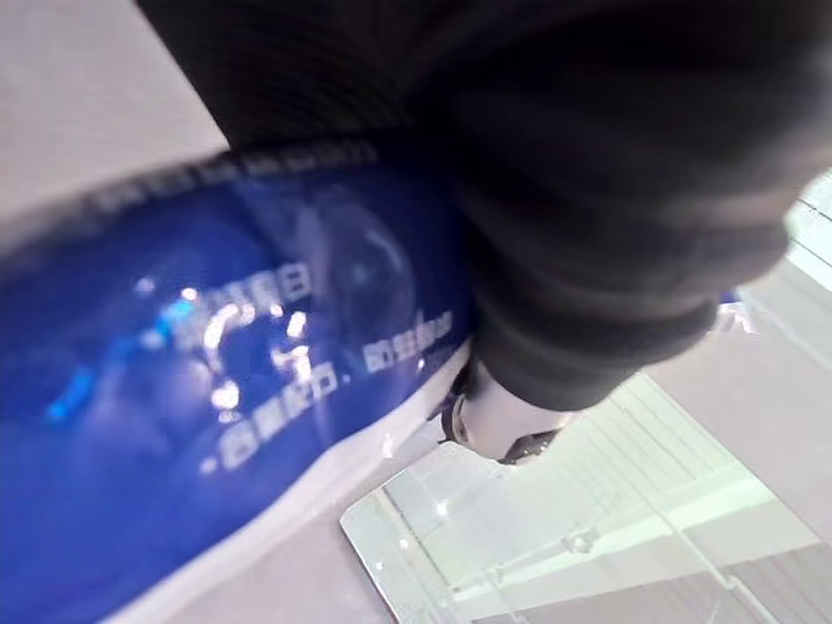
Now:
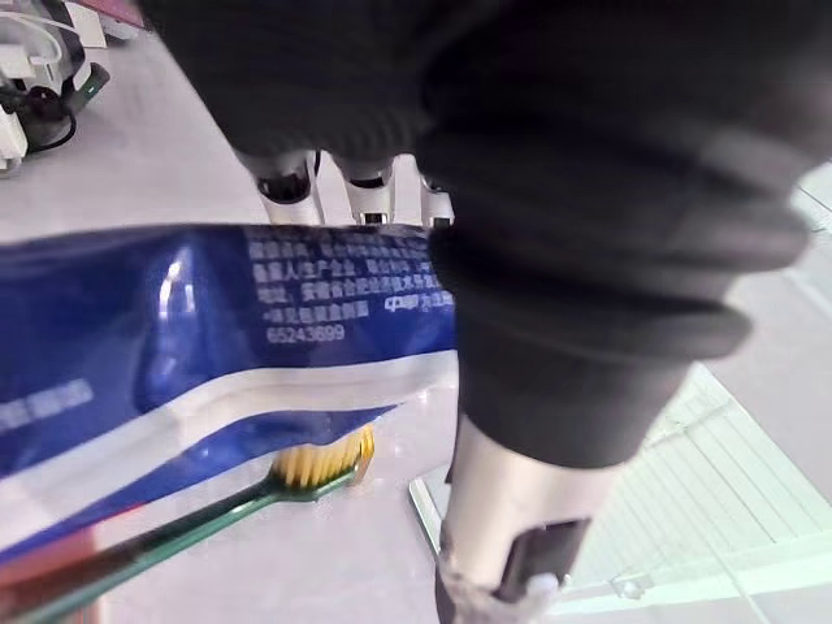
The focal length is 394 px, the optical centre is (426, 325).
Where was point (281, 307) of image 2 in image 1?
moved
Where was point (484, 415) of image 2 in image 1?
on the gripper
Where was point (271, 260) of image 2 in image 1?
moved
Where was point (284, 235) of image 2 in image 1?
on the gripper
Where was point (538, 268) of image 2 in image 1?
on the gripper
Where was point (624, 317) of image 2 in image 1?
on the gripper
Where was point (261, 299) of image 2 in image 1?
moved
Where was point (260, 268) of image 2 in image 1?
moved
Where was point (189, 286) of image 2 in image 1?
moved
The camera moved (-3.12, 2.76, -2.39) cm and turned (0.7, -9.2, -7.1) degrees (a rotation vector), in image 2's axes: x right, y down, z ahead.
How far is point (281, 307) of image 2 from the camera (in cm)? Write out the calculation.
Same point in image 1: it moved, so can't triangulate
Depth ≈ 7.7 cm
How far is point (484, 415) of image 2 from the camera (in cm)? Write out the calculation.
Same point in image 1: it moves with the camera, so can't triangulate
Depth ≈ 8.9 cm
